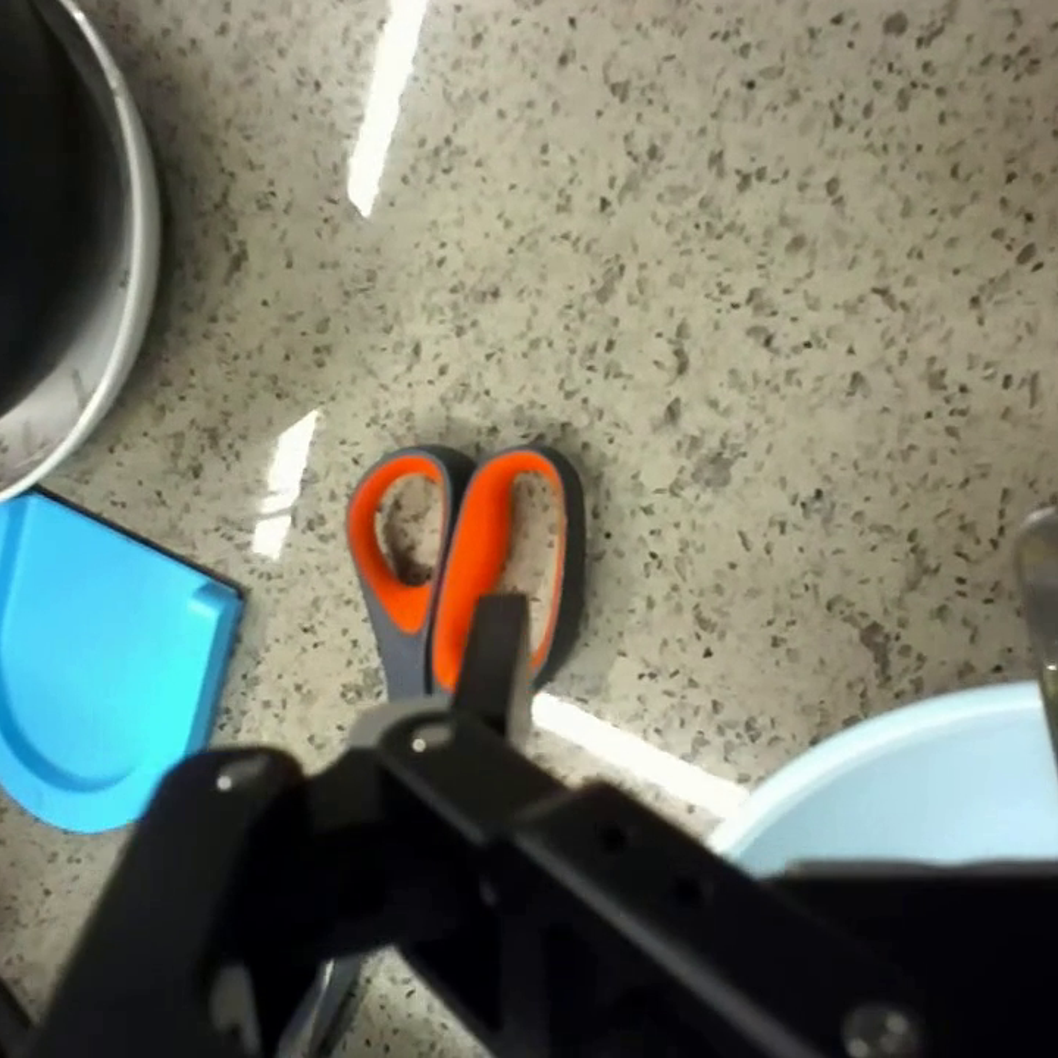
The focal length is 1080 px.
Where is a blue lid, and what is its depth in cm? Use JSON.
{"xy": [94, 634], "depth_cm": 36.1}
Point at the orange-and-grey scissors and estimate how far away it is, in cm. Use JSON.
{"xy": [420, 612], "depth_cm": 30.3}
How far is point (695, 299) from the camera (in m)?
0.281
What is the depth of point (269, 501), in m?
0.336
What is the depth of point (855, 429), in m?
0.268
